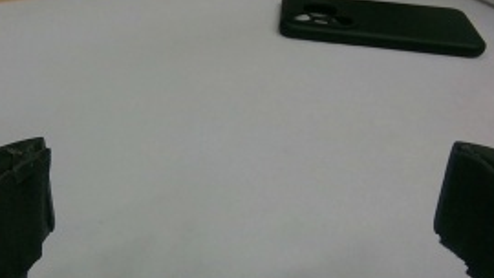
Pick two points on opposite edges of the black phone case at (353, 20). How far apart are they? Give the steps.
Actual size: about 16.3 cm
Endpoints: (280, 13), (479, 34)
Size in the image = sqrt((479 - 280)^2 + (34 - 13)^2) = 200 px
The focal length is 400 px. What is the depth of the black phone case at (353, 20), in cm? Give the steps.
Distance from the camera = focal length * actual size / size in the image = 400 * 16.3 / 200 = 32.6 cm
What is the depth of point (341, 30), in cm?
32.2
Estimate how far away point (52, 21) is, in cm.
34.5
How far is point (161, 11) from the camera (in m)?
0.364
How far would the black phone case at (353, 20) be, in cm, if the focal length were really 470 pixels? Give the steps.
Distance from the camera = focal length * actual size / size in the image = 470 * 16.3 / 200 = 38.3 cm
